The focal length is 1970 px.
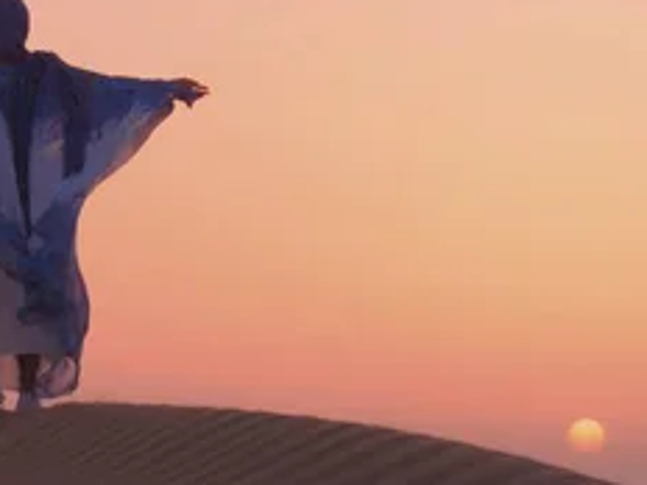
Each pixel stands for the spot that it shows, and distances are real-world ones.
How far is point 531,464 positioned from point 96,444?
121 inches

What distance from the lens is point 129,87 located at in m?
12.2

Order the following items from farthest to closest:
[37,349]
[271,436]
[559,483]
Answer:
1. [37,349]
2. [271,436]
3. [559,483]

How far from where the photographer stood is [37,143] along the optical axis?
11.8 m

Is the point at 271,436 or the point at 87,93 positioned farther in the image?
the point at 87,93

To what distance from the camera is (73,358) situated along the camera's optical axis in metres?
11.8

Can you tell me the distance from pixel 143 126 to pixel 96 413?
198 cm

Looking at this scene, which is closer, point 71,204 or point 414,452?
point 414,452

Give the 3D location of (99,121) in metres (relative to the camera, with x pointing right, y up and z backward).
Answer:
(-1.35, 0.73, -11.96)

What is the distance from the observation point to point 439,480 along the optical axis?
810 centimetres

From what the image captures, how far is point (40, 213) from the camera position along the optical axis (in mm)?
11692

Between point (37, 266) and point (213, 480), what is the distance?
9.07 ft

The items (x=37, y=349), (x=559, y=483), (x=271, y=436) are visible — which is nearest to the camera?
(x=559, y=483)

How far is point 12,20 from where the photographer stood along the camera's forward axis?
11785 millimetres

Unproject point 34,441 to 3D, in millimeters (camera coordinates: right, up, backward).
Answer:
(-1533, -1059, -10634)

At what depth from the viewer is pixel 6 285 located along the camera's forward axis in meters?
11.6

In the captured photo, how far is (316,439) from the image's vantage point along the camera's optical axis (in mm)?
9234

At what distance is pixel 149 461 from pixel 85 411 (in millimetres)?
1440

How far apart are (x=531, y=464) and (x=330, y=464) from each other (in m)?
1.15

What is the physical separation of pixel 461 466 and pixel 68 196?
4277 mm

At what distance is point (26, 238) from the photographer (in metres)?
11.6

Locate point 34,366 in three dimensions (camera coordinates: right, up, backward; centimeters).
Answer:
(-170, -73, -1176)

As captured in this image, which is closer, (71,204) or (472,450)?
(472,450)
